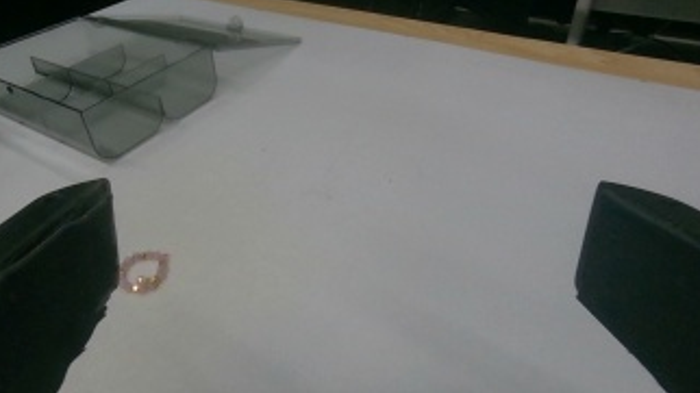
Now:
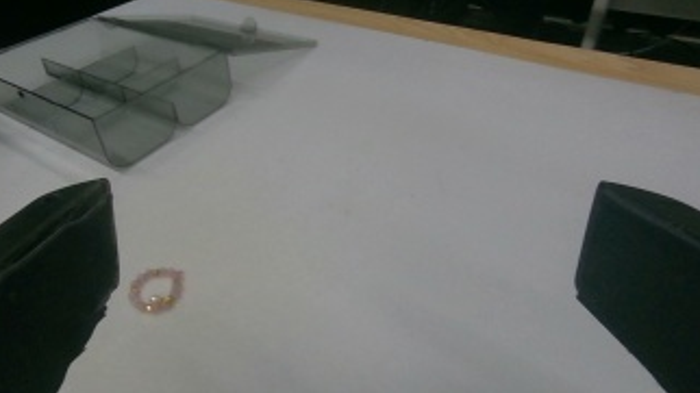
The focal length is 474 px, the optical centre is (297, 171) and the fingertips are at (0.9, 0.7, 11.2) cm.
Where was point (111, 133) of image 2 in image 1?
[99, 127]
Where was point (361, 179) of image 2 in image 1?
[345, 167]
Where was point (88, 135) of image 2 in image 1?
[77, 129]
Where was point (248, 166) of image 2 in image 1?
[233, 156]
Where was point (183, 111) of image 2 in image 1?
[169, 105]
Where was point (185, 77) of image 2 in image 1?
[171, 72]
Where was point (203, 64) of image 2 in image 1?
[187, 59]
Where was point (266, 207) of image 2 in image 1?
[250, 194]
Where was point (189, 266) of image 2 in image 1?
[175, 249]
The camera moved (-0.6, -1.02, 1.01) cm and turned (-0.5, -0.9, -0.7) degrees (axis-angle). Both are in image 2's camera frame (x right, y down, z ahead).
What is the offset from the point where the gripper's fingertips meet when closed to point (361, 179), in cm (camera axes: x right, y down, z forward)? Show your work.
Match in image 1: (345, 167)
Lens distortion: small
With the camera's turn undone = (345, 167) rotated by (0.5, 0.9, 0.7) degrees = (353, 163)
Disparity in y = 163 − 179 = -16 px
Pixels from centre = 163 − 171 = -8 px
Depth = (focal length × move down − pixels from centre × move ahead) ÷ disparity = (474 × (-1.02) − (-8) × 1.01) ÷ (-16) = (-483.48 − (-8.08)) ÷ (-16) = -475.4 ÷ (-16) = 29.7 cm
Right of the camera = (x − centre x) × depth ÷ focal length = (361 − 297) × 29.7 ÷ 474 = 4.0 cm
Down from the camera = (y − centre y) × depth ÷ focal length = (179 − 171) × 29.7 ÷ 474 = 0.5 cm
Offset = (right, down, depth) − fingertips = (4.0, 0.5, 29.7) − (0.9, 0.7, 11.2) = (3.1, -0.2, 18.5) cm
Between the fingers? no
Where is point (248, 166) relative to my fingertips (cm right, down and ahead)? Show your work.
Match in image 1: (233, 156)
Lens distortion: small
With the camera's turn undone = (233, 156) rotated by (0.5, 0.9, 0.7) degrees = (241, 151)
Disparity in y = 151 − 166 = -15 px
Pixels from centre = 151 − 171 = -20 px
Depth = (focal length × move down − pixels from centre × move ahead) ÷ disparity = (474 × (-1.02) − (-20) × 1.01) ÷ (-15) = (-483.48 − (-20.2)) ÷ (-15) = -463.28 ÷ (-15) = 30.9 cm
Right of the camera = (x − centre x) × depth ÷ focal length = (248 − 297) × 30.9 ÷ 474 = -3.2 cm
Down from the camera = (y − centre y) × depth ÷ focal length = (166 − 171) × 30.9 ÷ 474 = -0.3 cm
Offset = (right, down, depth) − fingertips = (-3.2, -0.3, 30.9) − (0.9, 0.7, 11.2) = (-4.1, -1.0, 19.7) cm
Between the fingers? no
